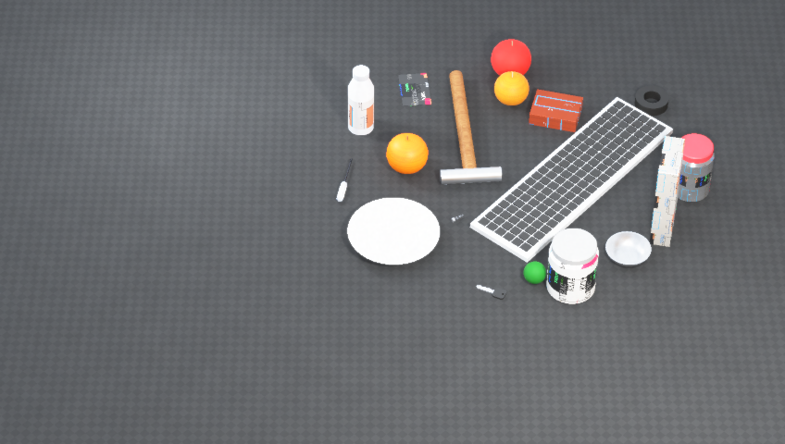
What's the depth of the card at column 415, row 90 in this frame? (Unit: cm) Return JSON. Answer: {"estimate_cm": 486}
Length of the straight line joining the keyboard at column 571, row 179 and the card at column 415, row 90? (Unit: cm) Return JSON. Answer: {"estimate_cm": 38}
What depth would a depth sensor at the camera report for the jar at column 696, row 167? (Unit: cm) Return JSON. Answer: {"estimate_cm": 459}
